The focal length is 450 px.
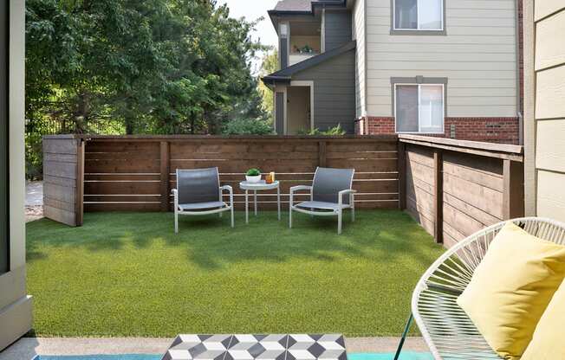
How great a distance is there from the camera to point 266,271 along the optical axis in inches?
167

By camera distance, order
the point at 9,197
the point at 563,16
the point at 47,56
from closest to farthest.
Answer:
the point at 563,16, the point at 9,197, the point at 47,56

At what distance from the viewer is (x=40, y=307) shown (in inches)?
131

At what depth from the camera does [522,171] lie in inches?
129

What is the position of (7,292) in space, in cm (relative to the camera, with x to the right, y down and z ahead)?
(-167, 69, 275)

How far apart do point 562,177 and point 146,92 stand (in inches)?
478

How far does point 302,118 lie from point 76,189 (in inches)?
358

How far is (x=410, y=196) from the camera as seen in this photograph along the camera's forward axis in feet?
23.3

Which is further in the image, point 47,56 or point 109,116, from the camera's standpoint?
point 109,116

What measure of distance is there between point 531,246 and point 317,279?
2.32m

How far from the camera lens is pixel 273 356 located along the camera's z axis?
2.32 m

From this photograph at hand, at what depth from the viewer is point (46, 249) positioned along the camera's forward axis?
513cm

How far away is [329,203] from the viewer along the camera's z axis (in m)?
6.26

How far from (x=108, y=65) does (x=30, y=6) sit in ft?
7.37

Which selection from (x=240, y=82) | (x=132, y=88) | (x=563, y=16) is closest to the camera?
(x=563, y=16)

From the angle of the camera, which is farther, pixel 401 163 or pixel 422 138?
pixel 401 163

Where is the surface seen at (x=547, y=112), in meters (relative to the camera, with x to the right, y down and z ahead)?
(1.33, -0.34, 2.27)

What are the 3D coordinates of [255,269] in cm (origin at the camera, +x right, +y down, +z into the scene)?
(-26, 85, 430)

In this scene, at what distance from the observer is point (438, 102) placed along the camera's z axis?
970cm

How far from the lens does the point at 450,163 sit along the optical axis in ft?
16.6

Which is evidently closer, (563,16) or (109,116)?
(563,16)

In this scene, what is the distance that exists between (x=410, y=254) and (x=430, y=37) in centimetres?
632

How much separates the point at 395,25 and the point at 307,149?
3.88 meters
